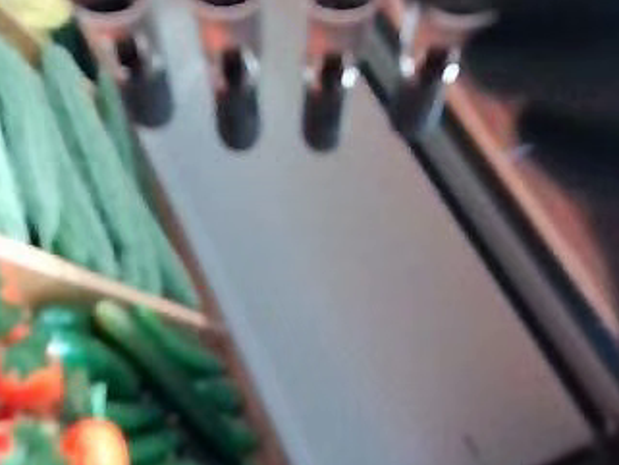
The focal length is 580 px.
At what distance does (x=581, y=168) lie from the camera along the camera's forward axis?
8.4 cm

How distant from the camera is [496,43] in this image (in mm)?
73

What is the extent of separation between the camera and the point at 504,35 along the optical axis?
0.236ft

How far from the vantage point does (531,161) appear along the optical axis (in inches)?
3.70
